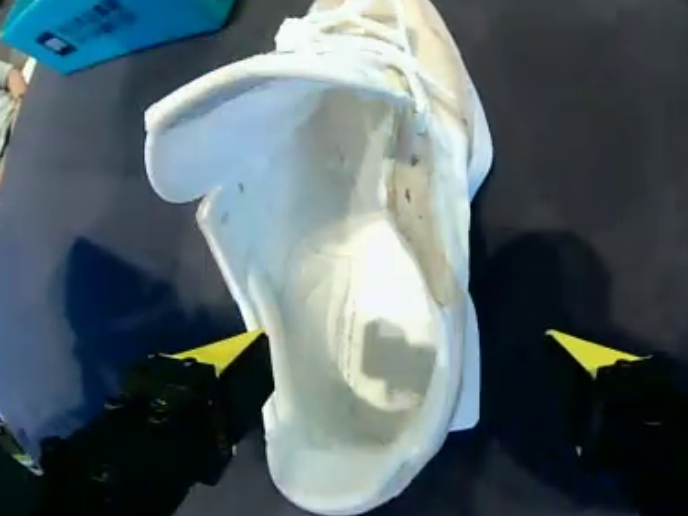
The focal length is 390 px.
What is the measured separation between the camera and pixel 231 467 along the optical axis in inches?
10.54

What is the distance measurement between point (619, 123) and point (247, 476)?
35.9cm

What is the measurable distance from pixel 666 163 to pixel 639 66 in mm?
69

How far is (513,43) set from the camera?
20.3 centimetres

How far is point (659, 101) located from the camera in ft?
0.54

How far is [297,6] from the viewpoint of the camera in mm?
268

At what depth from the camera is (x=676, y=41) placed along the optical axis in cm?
15.6

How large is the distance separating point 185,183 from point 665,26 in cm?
30.3

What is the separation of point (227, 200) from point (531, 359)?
176mm

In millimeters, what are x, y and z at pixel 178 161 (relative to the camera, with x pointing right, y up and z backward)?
(-47, 24, -98)

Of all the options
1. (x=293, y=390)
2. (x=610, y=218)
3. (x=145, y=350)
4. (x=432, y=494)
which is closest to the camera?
(x=293, y=390)

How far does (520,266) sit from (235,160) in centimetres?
16.0

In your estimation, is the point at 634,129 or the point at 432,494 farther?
the point at 432,494

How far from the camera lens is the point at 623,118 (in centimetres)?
17.6

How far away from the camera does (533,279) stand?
0.20m

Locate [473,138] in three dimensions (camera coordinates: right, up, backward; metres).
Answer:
(0.067, 0.062, -0.186)

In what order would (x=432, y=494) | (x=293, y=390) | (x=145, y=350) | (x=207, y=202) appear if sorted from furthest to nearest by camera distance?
(x=145, y=350) > (x=432, y=494) > (x=293, y=390) > (x=207, y=202)

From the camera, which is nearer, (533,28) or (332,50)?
(332,50)

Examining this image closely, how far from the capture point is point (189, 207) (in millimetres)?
291

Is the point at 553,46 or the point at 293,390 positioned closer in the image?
the point at 293,390

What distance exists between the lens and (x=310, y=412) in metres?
0.15

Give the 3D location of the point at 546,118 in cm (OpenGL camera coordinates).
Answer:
(11.9, 8.2, -19.5)

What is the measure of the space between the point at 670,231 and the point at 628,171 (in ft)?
0.15
